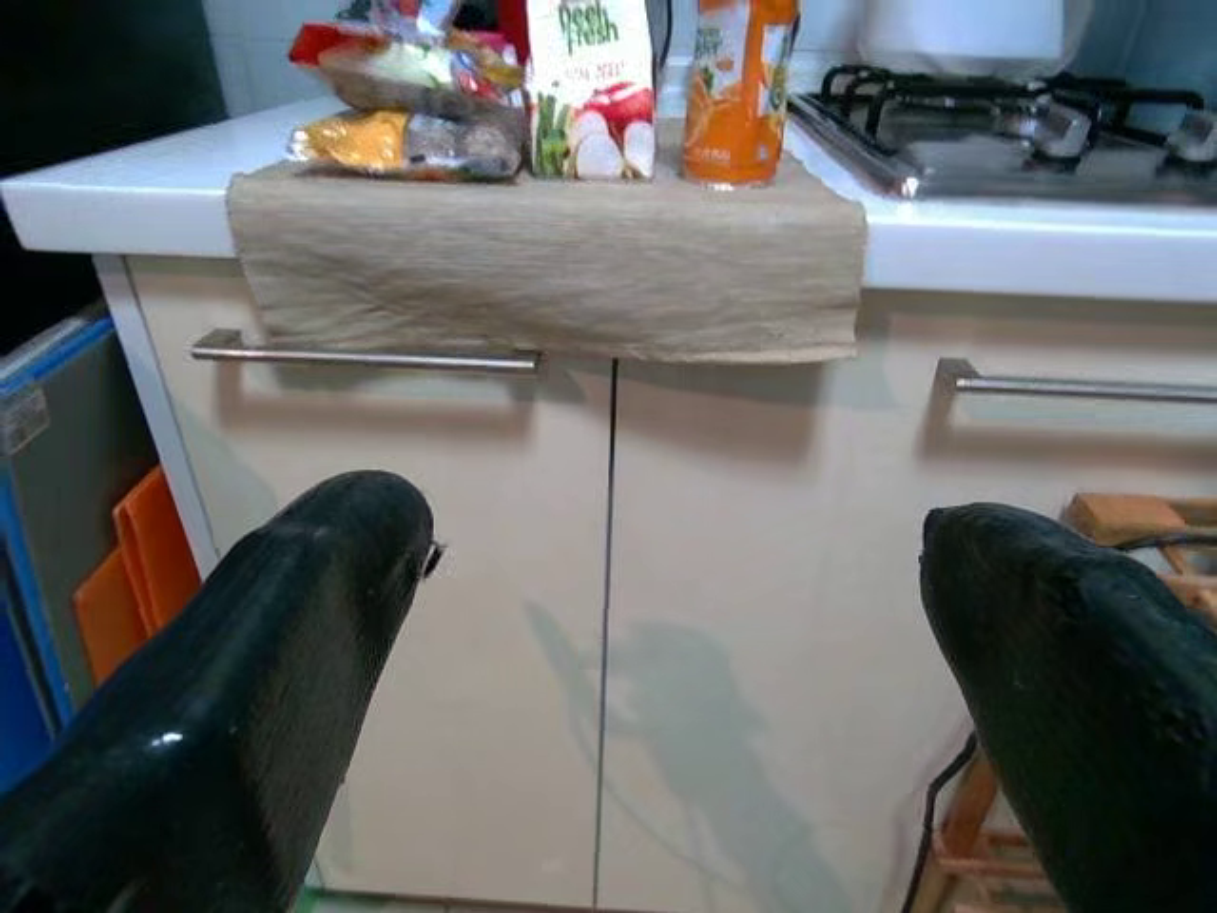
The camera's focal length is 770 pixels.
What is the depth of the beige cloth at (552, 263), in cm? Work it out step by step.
Real size ≈ 34.4 cm
Endpoints: (240, 263), (864, 263)
Size in pixels = 864 - 240 = 624 px
Distance from the camera = focal length · real size / size in pixels = 770 · 34.4 / 624 = 42.4 cm
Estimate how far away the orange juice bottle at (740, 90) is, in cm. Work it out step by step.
Real size ≈ 5.4 cm
Endpoints: (691, 84), (785, 96)
Size in pixels = √((785 - 691)² + (96 - 84)²) = 95 px
Distance from the camera = focal length · real size / size in pixels = 770 · 5.4 / 95 = 43.8 cm
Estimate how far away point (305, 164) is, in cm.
46.9
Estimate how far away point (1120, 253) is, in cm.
41.3
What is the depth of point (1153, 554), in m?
0.458
